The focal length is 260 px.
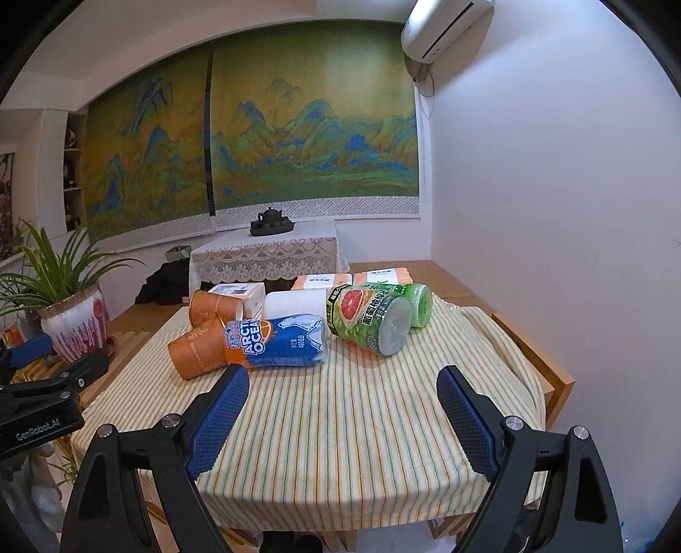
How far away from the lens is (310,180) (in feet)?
5.436

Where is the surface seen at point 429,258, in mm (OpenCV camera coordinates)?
(658, -271, 1907)

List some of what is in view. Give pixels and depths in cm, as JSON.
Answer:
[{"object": "cloth", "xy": [353, 426], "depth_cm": 24.1}]

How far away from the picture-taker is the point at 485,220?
3.610 feet

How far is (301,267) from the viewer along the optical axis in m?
1.159

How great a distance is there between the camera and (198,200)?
1617mm

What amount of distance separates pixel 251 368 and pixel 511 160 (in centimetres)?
114.4

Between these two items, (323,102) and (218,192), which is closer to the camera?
(323,102)

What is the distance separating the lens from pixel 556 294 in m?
0.681

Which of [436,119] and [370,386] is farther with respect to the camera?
[436,119]

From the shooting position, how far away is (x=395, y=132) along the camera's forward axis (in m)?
1.547

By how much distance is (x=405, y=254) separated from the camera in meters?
1.894

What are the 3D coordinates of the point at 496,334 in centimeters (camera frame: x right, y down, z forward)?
(25.7, 6.7, 38.2)

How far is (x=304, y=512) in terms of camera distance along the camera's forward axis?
0.536ft

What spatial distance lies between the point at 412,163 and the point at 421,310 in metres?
1.615

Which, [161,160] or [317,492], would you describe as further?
[161,160]

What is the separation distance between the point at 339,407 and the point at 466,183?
1383 millimetres

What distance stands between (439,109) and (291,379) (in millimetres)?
1791
